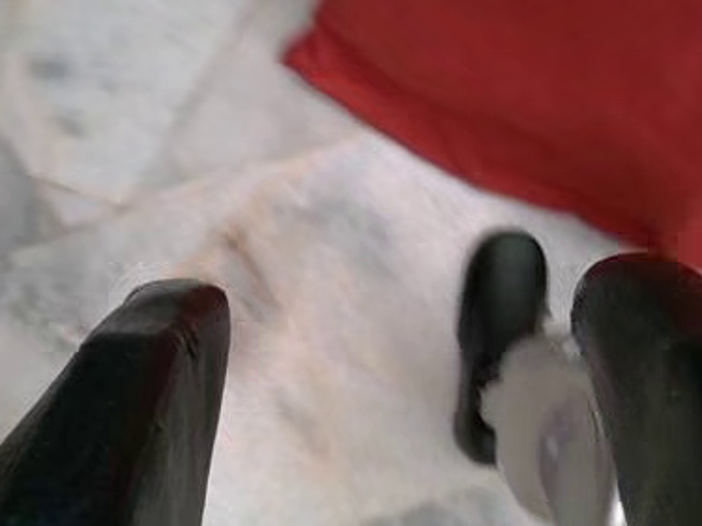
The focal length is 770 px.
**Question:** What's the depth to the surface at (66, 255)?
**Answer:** ~63.7 centimetres

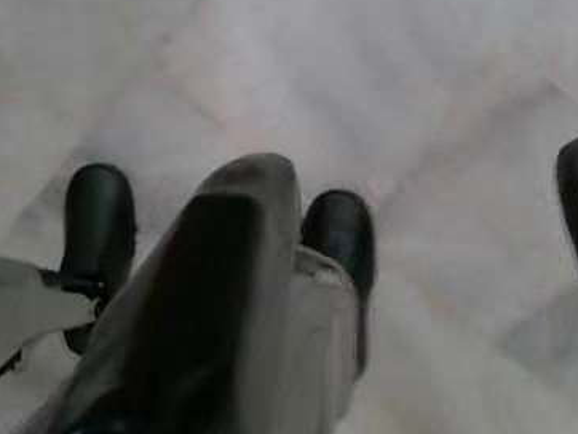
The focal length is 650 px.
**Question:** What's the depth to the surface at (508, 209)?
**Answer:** ~62.8 centimetres

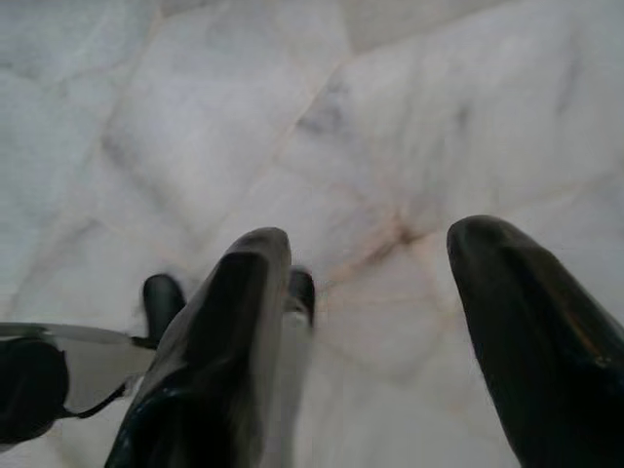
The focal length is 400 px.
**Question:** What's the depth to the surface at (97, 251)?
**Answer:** ~65.6 centimetres

